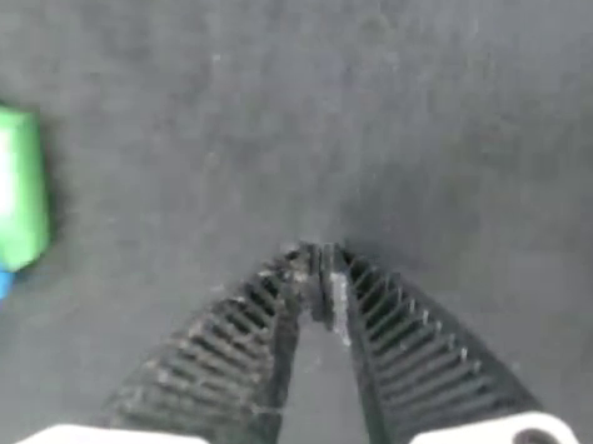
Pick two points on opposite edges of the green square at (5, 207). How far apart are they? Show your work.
Actual size ≈ 3.8 cm
Edge pixels: (5, 106), (5, 269)
Apparent size = 269 − 106 = 163 px
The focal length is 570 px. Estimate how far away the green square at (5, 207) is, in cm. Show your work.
Distance = focal length × actual size ÷ apparent size = 570 × 3.8 ÷ 163 = 13.3 cm
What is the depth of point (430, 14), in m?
0.110
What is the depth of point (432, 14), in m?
0.110
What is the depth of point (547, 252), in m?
0.138
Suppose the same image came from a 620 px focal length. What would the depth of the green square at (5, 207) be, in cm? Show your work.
Distance = focal length × actual size ÷ apparent size = 620 × 3.8 ÷ 163 = 14.5 cm
